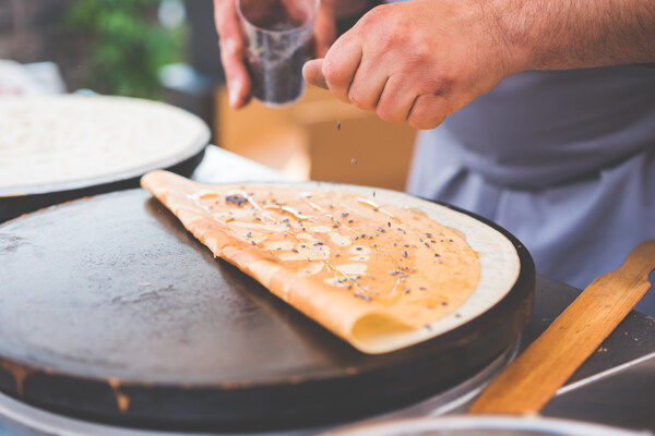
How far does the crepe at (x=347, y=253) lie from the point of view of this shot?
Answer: 657 mm
